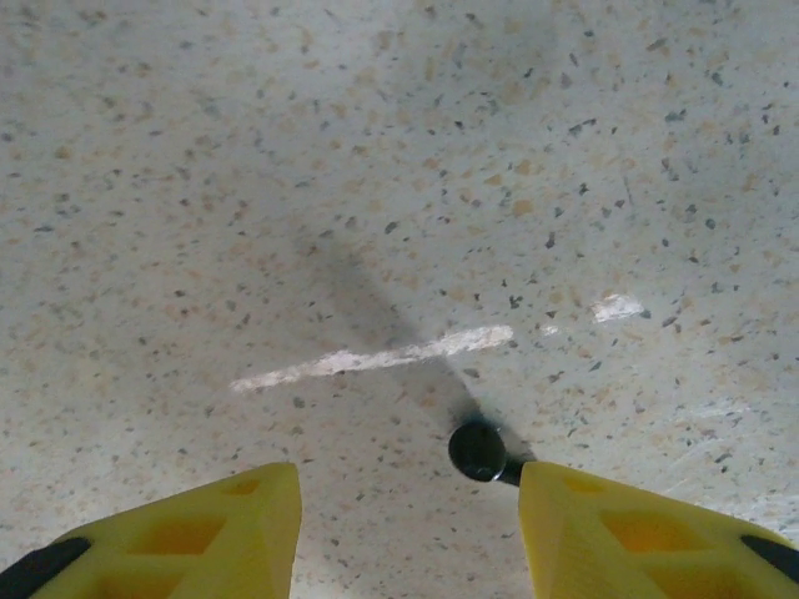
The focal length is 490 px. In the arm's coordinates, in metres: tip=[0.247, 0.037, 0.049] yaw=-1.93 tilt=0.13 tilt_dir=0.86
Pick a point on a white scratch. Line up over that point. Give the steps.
White scratch: pixel (375, 360)
Where the gripper would land: (426, 373)
Offset right in the image ≈ -0.014 m
Offset up in the image ≈ 0.002 m
Image right, in the arm's axes = (cos(yaw), sin(yaw)) = (cos(-1.93), sin(-1.93)) = (-0.352, -0.936)
Image up, in the arm's axes = (-sin(yaw), cos(yaw)) = (0.936, -0.352)
Move = offset right · image right + offset up · image up = -0.014 · (-0.352, -0.936) + 0.002 · (0.936, -0.352) = (0.007, 0.012) m
Target = tip + move = (0.247, 0.037) + (0.007, 0.012) = (0.254, 0.049) m
Length of the move = √(0.007² + 0.012²) = 0.014 m
Lined up to begin with (within 0.02 m)? 0.014 < 0.02, so yes
